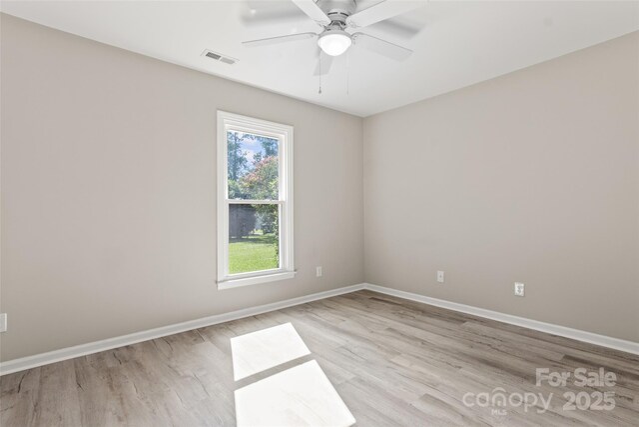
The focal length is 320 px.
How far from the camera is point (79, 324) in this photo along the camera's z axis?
259 cm

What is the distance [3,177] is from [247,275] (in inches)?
85.4

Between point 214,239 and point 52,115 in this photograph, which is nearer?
point 52,115

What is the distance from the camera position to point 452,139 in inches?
149

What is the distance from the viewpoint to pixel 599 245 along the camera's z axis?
2.75 meters

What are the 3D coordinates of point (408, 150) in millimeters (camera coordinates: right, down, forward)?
(1176, -828, 4254)

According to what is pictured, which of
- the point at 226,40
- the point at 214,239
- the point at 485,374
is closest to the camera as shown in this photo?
the point at 485,374

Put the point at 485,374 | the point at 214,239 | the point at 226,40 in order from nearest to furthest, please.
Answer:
the point at 485,374 < the point at 226,40 < the point at 214,239

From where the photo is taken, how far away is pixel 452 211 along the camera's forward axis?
149 inches

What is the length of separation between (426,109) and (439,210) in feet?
4.17

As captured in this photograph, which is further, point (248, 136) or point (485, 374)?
point (248, 136)

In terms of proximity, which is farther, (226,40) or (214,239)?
(214,239)

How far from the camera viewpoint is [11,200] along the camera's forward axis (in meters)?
2.33

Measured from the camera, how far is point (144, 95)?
2.93 meters

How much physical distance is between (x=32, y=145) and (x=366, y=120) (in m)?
3.83

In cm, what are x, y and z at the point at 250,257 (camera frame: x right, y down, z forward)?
(-79, 50, 368)

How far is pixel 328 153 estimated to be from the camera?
4426 mm

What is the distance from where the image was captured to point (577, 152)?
9.37ft

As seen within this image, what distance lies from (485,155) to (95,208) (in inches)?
149

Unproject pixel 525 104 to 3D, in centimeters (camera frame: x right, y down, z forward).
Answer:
(202, -107, 317)

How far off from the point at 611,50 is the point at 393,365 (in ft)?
10.2

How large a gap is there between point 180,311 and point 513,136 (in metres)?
3.73

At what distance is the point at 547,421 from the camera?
1.75m
